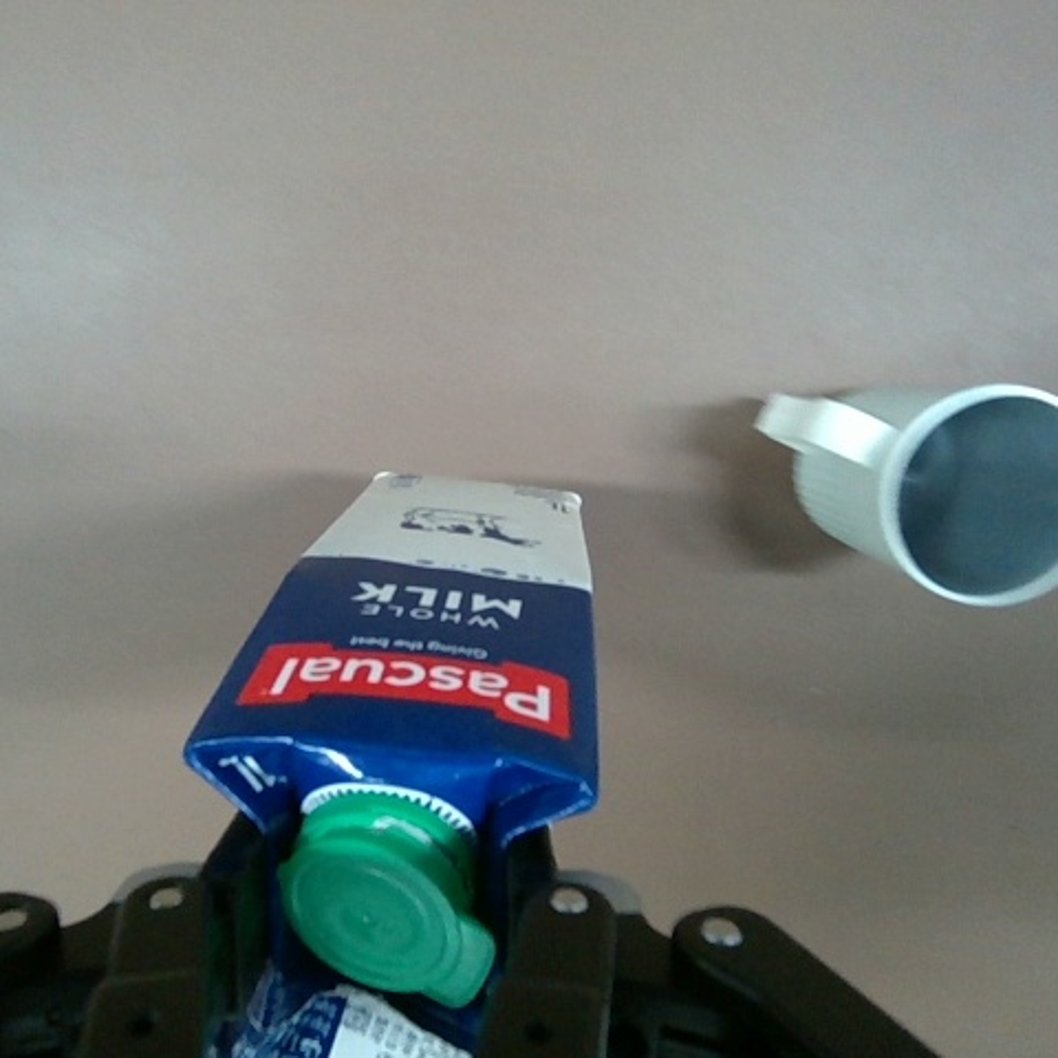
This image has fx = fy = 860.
With +z pointing forward from the camera, does the green cap seen at (375, 880) have the greater z coordinate compared with the cup seen at (981, 486)?
no
If a fog effect that thickens with distance were added to this image, which of the green cap seen at (375, 880) or the cup seen at (981, 486) would stay more clearly visible?
the green cap
Viewed from the camera, which direction does the cup seen at (981, 486) move if it trades places with the green cap seen at (375, 880): left or right?
left
If every pixel's y is replaced by the image height minus y, which side of the cup seen at (981, 486) does the green cap seen at (375, 880) land on, right or left?
left
